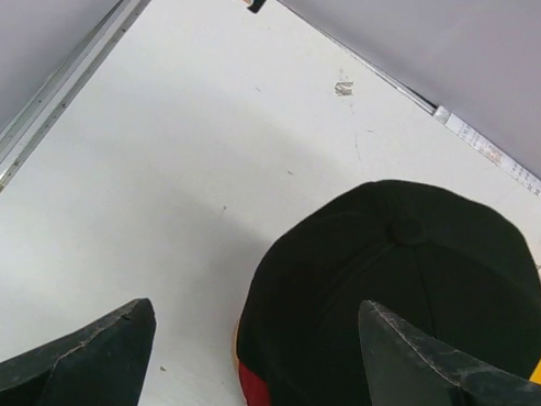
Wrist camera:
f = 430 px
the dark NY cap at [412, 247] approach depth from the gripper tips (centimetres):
5.1
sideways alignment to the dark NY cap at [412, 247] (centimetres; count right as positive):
7.1
